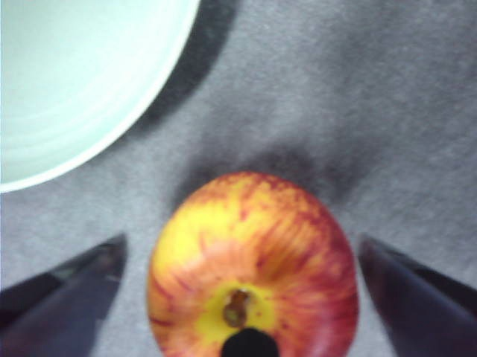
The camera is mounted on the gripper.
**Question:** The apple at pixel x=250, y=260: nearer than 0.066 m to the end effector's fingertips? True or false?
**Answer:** true

